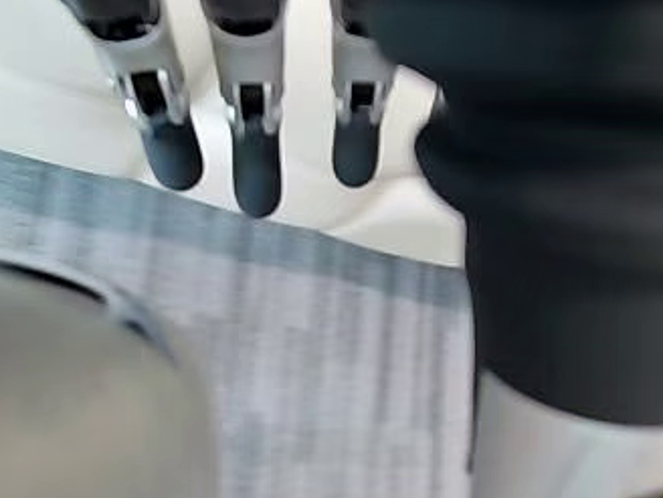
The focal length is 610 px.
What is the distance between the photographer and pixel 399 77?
39.6cm

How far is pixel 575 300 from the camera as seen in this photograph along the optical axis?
65mm

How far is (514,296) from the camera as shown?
6.9 centimetres

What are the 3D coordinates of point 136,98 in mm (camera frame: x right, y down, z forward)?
(-44, -34, 143)

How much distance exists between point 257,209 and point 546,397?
0.402 feet

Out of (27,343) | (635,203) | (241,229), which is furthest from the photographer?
(241,229)

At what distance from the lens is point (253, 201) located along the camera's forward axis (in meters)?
0.18

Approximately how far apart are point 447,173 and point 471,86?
0.033 feet

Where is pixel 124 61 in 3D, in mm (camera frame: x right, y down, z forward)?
(-43, -38, 130)

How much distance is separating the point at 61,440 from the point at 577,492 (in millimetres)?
100

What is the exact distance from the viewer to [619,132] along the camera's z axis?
0.06 meters

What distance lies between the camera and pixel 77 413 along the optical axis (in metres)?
0.16

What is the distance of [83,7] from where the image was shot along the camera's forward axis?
10.6 centimetres

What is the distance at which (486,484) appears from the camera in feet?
0.27

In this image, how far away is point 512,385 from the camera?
0.07 meters

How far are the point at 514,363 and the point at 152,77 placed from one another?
104 mm

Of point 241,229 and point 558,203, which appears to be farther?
point 241,229

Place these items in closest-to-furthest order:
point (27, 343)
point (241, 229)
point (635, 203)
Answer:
point (635, 203)
point (27, 343)
point (241, 229)

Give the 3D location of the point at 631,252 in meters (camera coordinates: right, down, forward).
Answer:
(0.028, 0.000, 0.058)
